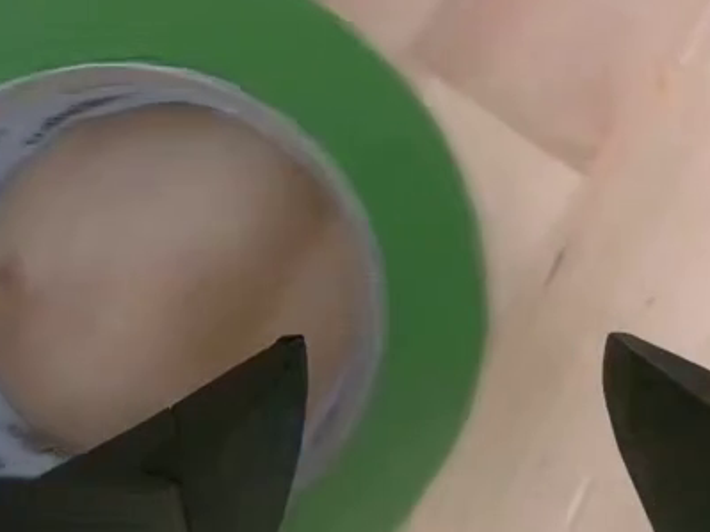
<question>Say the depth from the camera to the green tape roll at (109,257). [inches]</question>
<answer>5 inches</answer>
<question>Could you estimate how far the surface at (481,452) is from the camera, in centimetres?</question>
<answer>13 centimetres</answer>
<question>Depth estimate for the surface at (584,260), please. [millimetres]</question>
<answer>125 millimetres</answer>
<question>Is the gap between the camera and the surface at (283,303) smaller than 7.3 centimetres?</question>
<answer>no</answer>
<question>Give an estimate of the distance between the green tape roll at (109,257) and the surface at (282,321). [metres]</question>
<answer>0.04 metres</answer>
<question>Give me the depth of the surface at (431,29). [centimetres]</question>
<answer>12 centimetres</answer>
